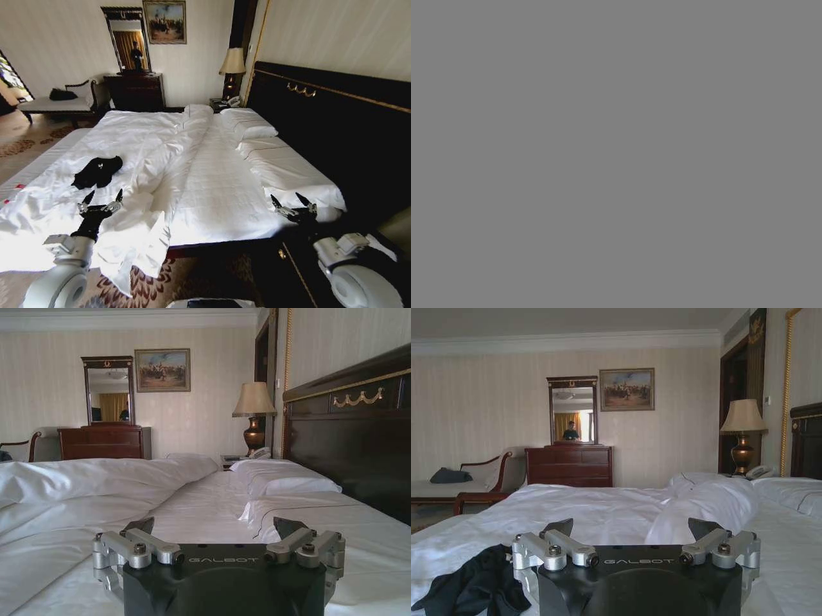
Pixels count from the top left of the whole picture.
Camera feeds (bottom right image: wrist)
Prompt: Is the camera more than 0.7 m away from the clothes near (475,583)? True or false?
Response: false

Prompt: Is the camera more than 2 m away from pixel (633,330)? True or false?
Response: true

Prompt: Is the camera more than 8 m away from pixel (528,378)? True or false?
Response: false

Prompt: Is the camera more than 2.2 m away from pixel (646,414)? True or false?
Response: true

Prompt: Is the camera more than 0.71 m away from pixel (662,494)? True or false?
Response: true

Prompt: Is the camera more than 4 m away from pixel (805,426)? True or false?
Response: false

